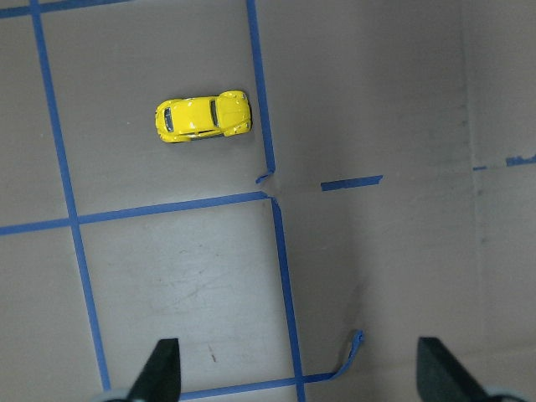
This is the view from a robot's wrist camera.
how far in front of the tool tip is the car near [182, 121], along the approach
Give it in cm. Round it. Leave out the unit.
27
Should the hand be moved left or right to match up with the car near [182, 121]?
left
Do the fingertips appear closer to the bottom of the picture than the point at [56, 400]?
no
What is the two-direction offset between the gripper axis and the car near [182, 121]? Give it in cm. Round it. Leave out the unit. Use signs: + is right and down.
[-11, -12]
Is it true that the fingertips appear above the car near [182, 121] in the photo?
no
